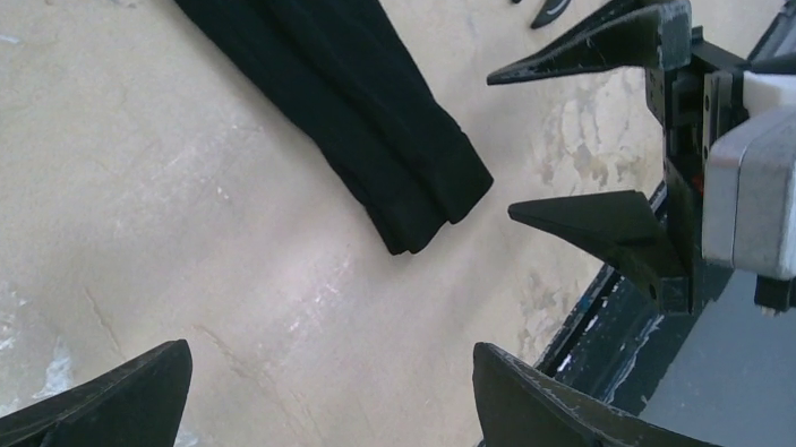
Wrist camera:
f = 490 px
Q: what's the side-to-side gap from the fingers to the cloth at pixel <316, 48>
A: 13 millimeters to the left.
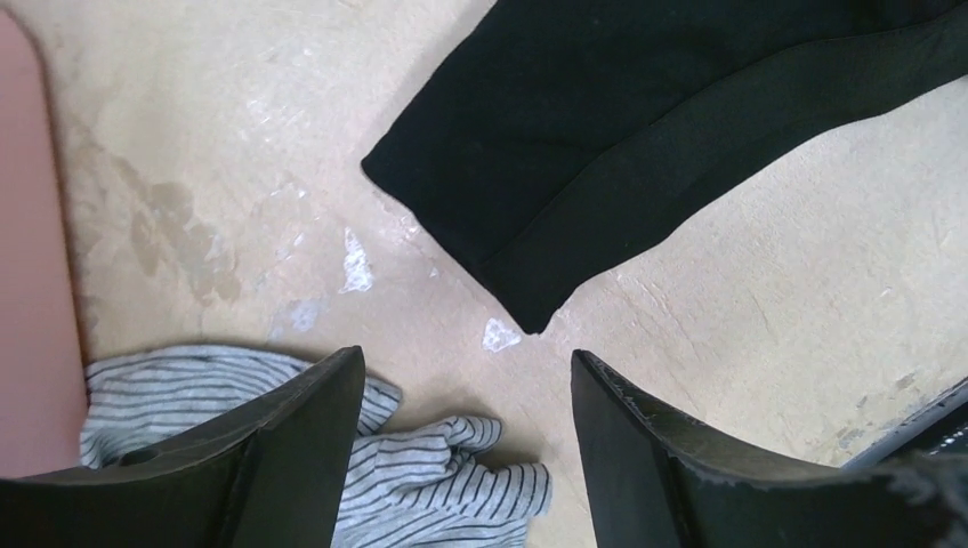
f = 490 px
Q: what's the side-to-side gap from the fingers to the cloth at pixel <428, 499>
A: 20 millimeters to the left.
